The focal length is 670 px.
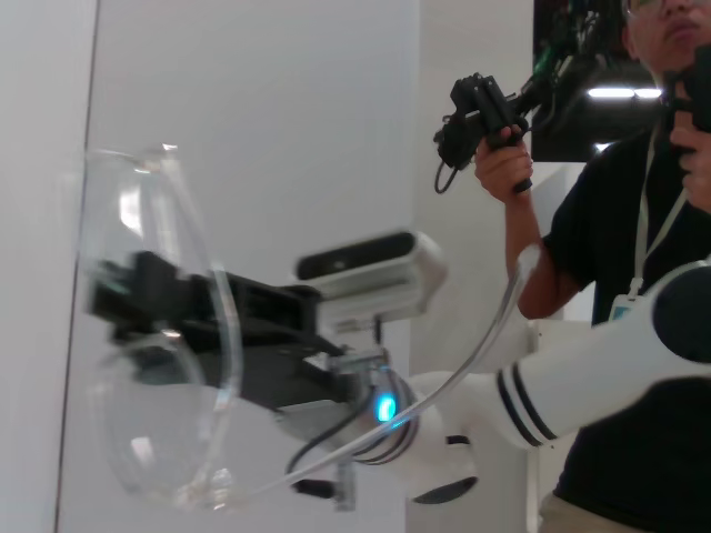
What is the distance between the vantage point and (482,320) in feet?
5.581

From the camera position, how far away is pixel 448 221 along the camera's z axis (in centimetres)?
172.7

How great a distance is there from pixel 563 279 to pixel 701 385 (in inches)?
10.26

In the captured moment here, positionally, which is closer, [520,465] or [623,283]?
[623,283]

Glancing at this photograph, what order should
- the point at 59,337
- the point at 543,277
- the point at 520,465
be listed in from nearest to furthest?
the point at 59,337, the point at 543,277, the point at 520,465

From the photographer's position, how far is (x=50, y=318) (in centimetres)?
75.4

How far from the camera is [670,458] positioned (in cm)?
89.8

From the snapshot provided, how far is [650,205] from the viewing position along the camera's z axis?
92.0cm

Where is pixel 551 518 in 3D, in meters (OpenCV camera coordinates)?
(0.299, 0.366, 1.005)

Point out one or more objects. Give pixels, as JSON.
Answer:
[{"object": "glasses", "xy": [168, 332]}]

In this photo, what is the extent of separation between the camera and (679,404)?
2.929 ft

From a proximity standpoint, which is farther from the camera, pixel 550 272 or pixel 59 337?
pixel 550 272

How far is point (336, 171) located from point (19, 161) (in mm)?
354

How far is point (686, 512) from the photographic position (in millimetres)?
892

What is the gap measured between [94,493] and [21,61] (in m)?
0.475

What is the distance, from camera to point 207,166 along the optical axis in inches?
33.17

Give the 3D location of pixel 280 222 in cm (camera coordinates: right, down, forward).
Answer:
(-8.4, -5.8, 83.6)

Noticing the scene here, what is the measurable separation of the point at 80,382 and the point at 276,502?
0.265 m
